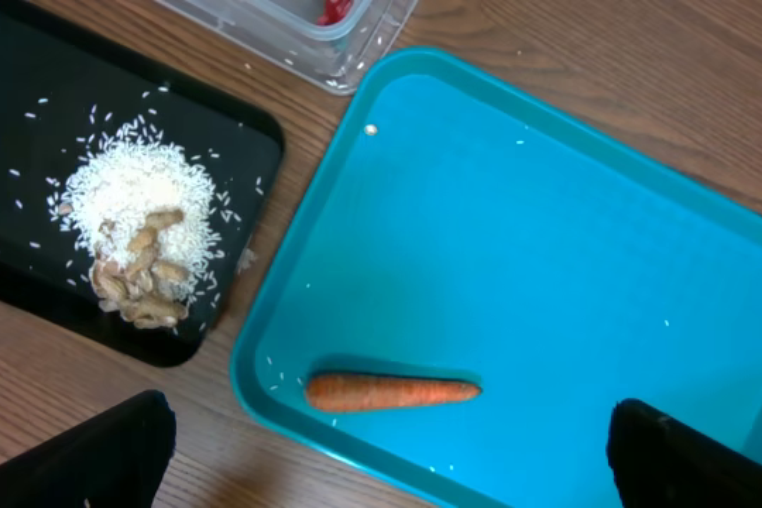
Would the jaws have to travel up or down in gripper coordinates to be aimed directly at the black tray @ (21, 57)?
The gripper should go up.
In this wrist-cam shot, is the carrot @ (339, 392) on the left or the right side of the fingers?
Going by the photo, left.
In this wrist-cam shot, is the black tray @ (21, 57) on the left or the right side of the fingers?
Going by the photo, left.
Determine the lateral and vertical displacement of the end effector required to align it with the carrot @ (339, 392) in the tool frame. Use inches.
The gripper should go 1.5 in left and 6.3 in down.
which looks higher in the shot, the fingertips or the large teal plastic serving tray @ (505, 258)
In the shot, the large teal plastic serving tray @ (505, 258) appears higher than the fingertips.
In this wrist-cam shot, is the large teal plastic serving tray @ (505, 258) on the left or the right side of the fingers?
Going by the photo, right.
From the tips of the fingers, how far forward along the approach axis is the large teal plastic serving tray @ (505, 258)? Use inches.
9.6 in.
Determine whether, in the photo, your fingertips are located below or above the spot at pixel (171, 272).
The fingertips appear below the spot at pixel (171, 272) in the photo.
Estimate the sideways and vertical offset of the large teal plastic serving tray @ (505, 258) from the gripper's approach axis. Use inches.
You'd move 3.4 in right and 3.3 in down.
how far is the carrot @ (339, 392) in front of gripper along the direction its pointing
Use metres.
Approximately 0.179 m.
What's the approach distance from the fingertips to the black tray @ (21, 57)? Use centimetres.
That'd be 28.6 cm.
